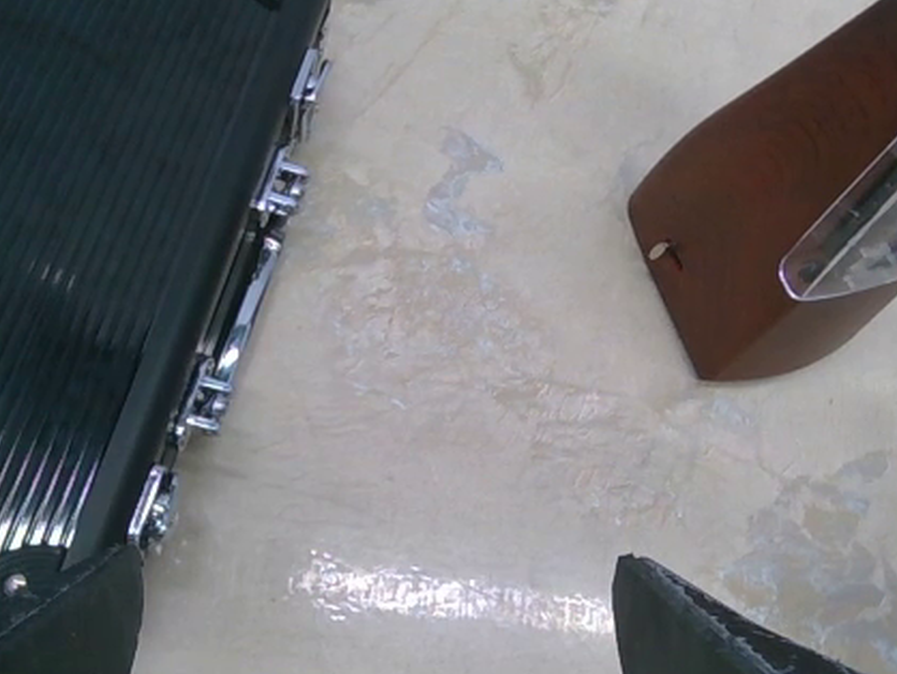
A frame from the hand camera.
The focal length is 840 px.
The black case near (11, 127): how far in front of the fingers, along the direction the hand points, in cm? Still 19.1 cm.
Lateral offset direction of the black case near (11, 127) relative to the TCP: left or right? Left, I think.
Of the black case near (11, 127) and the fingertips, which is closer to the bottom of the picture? The fingertips are nearer the bottom of the picture than the black case near (11, 127).
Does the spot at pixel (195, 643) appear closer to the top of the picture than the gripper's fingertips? No.
